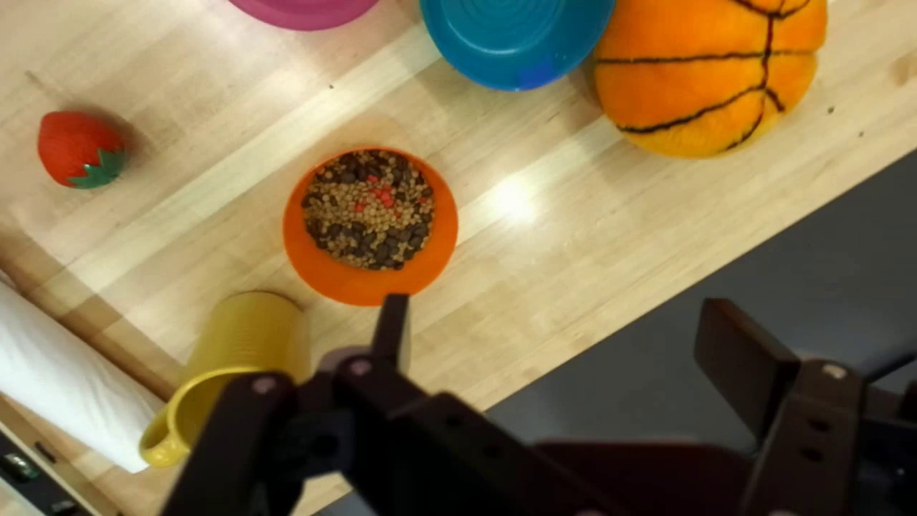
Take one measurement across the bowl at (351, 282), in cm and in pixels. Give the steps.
Physical span ~ 12.1 cm
Opposite edges: (287, 254), (453, 198)
Span in the image = sqrt((453 - 287)**2 + (254 - 198)**2) = 175 px
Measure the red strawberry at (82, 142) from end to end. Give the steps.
Physical span ~ 4.6 cm
Opposite edges: (82, 112), (82, 188)
Span in the image = 188 - 112 = 76 px
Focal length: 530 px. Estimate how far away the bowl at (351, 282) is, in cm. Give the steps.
Distance = focal length * physical span / span in the image = 530 * 12.1 / 175 = 36.6 cm
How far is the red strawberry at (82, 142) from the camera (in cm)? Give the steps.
Distance = focal length * physical span / span in the image = 530 * 4.6 / 76 = 32.1 cm
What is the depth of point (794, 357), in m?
0.124
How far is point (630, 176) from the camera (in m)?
0.437
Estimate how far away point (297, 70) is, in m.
0.350
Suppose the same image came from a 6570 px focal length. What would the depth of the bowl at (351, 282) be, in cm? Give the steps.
Distance = focal length * physical span / span in the image = 6570 * 12.1 / 175 = 454.3 cm
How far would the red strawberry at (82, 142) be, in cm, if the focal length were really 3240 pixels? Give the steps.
Distance = focal length * physical span / span in the image = 3240 * 4.6 / 76 = 196.1 cm
